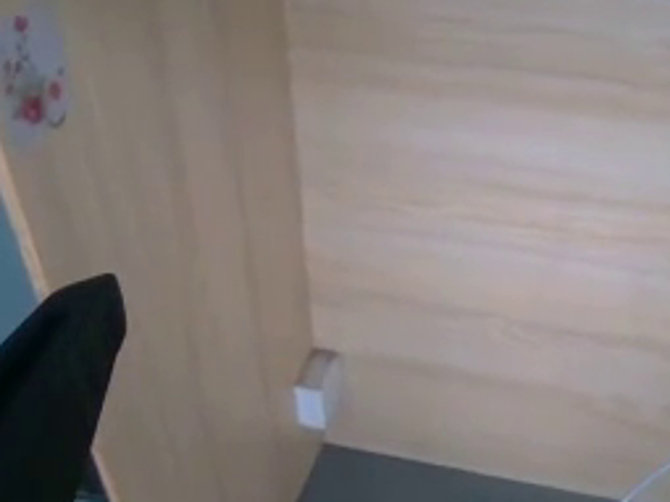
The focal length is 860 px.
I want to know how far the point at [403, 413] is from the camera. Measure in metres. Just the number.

1.265

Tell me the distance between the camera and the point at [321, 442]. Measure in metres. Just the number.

1.339

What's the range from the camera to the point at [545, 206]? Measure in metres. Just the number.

1.001

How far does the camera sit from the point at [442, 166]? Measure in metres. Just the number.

1.010

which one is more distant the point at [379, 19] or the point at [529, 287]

point at [529, 287]

